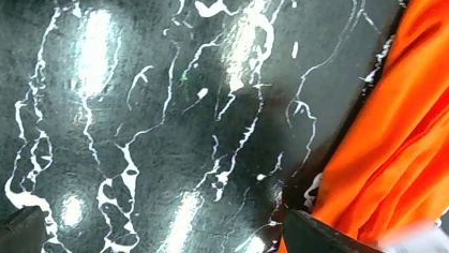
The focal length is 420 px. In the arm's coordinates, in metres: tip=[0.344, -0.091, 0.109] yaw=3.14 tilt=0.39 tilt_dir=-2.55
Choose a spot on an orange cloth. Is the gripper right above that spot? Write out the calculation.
Orange cloth: at (433, 122)
Spot straight below the gripper: (107, 94)
Offset right in the image ~ 0.218 m
Offset up in the image ~ -0.042 m
Image right, in the arm's axes = (cos(yaw), sin(yaw)) = (cos(3.14), sin(3.14)) = (-1.000, 0.002)
Image up, in the arm's axes = (-sin(yaw), cos(yaw)) = (-0.002, -1.000)
Move = offset right * image right + offset up * image up = 0.218 * (-1.000, 0.002) + (-0.042) * (-0.002, -1.000) = (-0.218, 0.042) m
Goal = tip + move = (0.344, -0.091) + (-0.218, 0.042) = (0.126, -0.049) m
Distance to move = sqrt((-0.218)**2 + 0.042**2) = 0.222 m
Lined up (within 0.02 m)? 0.222 >= 0.02, so no
